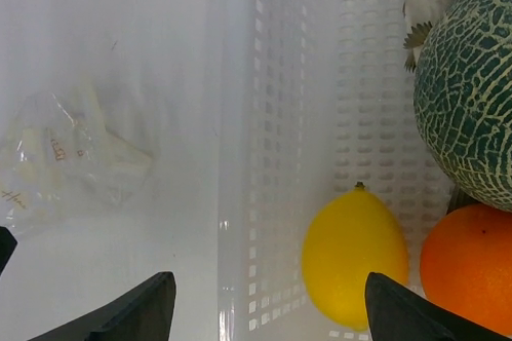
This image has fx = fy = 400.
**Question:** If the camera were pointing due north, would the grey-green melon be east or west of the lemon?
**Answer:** East

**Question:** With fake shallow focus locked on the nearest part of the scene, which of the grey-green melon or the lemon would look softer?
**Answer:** The lemon

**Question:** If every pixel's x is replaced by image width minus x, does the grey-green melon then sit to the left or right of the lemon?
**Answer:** Left

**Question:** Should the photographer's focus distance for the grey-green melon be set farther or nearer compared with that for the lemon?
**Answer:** Nearer

